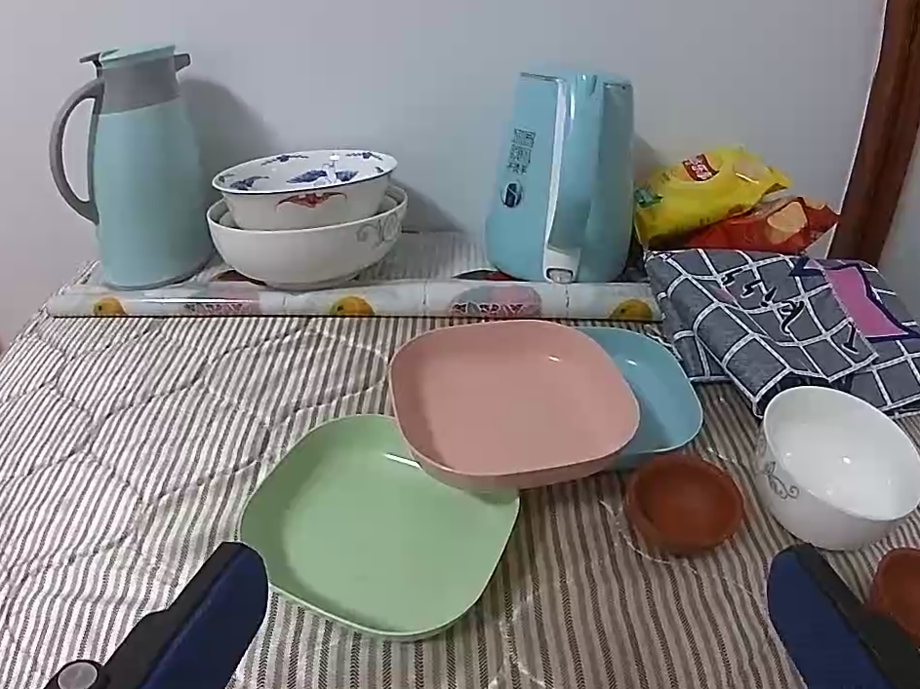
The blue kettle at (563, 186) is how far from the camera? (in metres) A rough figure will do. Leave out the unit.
0.46
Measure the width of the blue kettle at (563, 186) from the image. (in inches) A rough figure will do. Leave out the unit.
5
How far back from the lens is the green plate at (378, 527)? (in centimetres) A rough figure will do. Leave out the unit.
33
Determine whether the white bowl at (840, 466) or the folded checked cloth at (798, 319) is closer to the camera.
white bowl
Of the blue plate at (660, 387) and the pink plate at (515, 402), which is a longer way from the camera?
blue plate
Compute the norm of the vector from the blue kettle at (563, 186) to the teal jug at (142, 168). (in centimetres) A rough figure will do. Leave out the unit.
40
